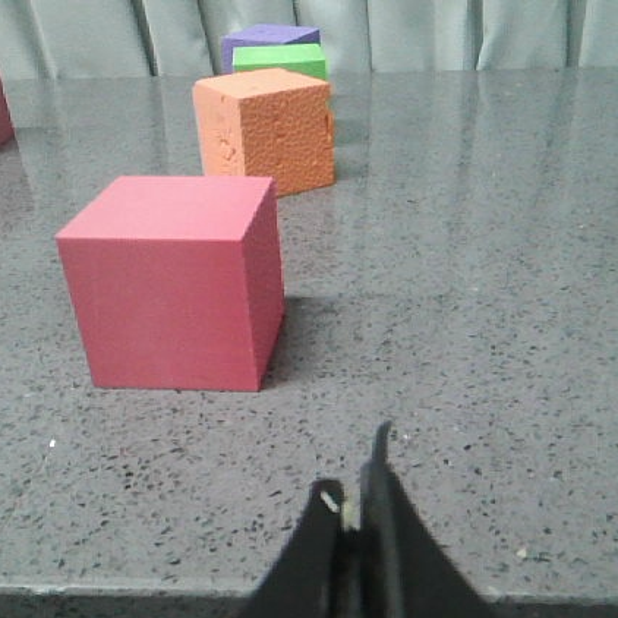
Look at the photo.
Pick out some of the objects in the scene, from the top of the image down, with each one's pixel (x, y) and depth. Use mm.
1. purple block: [261, 34], 578 mm
2. green block: [306, 59], 481 mm
3. orange block: [277, 123], 409 mm
4. red block: [175, 281], 239 mm

